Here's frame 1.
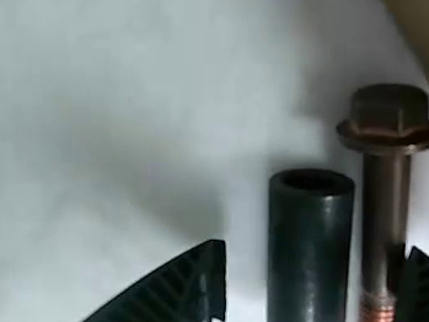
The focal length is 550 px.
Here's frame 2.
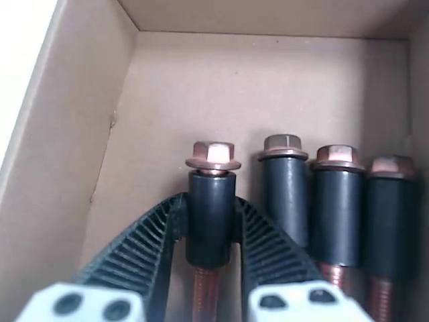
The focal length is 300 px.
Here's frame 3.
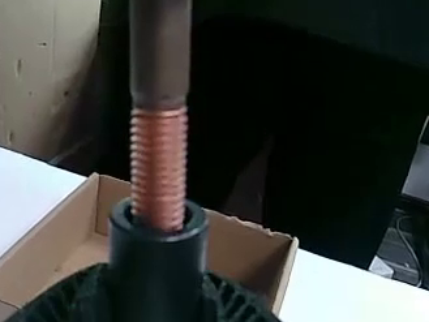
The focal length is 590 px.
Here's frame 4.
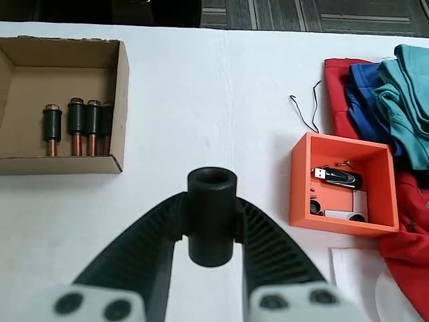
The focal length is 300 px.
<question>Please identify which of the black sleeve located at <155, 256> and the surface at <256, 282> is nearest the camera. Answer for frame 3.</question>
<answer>Pretty sure it's the black sleeve located at <155, 256>.</answer>
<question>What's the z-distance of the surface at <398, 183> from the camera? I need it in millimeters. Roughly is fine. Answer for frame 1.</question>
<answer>112 millimeters, roughly.</answer>
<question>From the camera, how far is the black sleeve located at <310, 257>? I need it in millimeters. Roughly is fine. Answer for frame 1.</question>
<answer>Around 116 millimeters.</answer>
